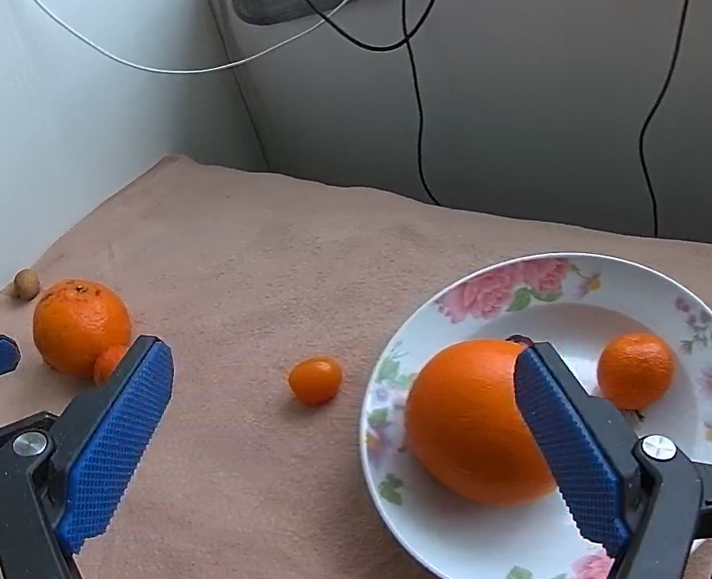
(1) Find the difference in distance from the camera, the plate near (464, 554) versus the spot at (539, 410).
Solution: 6.5 centimetres
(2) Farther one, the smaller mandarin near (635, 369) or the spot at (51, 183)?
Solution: the spot at (51, 183)
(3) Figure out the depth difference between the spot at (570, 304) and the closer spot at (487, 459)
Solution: 8.0 centimetres
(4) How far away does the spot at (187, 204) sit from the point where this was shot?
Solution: 44.8 centimetres
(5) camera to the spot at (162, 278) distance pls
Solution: 37.6 centimetres
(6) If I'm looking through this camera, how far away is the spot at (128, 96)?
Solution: 47.0 centimetres
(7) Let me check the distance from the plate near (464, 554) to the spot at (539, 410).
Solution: 10.0 centimetres
